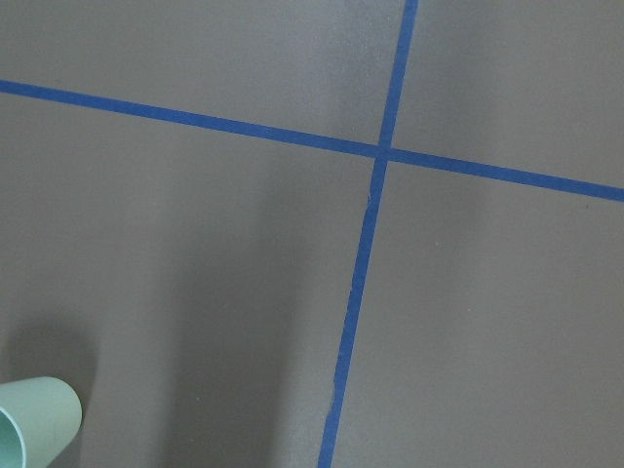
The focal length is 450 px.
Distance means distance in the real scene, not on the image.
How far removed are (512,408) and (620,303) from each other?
11.5cm

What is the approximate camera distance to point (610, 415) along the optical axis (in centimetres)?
33.9

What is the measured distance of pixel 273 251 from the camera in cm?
35.5

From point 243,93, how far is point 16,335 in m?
0.27

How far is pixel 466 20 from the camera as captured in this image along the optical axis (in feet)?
1.19

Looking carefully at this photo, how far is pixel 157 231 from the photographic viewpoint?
1.176ft

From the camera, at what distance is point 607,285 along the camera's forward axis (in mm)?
345

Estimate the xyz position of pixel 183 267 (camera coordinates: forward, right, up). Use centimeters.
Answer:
(35.6, -10.2, -2.8)

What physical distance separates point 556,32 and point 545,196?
13.3 cm

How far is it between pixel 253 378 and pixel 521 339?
20.8 centimetres

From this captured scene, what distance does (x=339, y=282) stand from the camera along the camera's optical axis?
351mm

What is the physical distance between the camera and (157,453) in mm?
348

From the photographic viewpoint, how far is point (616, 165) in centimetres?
35.0

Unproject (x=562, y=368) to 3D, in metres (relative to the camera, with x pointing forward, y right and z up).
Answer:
(0.342, 0.191, -0.104)

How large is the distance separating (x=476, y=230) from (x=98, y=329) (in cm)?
30.6

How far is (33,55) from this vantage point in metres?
0.37

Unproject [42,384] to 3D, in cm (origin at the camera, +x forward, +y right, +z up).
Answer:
(32.4, -19.5, -11.0)

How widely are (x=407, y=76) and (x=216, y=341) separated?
0.26 meters
